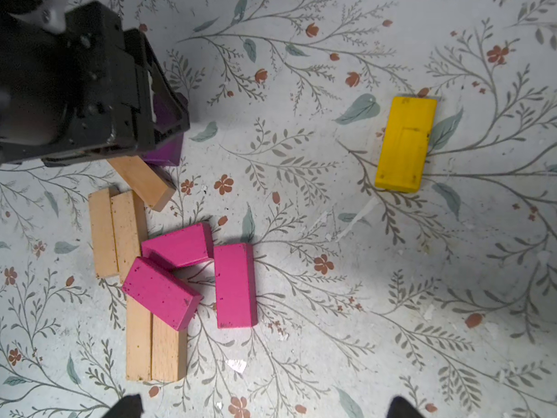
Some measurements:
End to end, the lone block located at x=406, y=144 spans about 6 cm.
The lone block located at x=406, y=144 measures 3 cm across.
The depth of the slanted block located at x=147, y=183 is 27 cm.
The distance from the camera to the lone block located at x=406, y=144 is 21 cm.
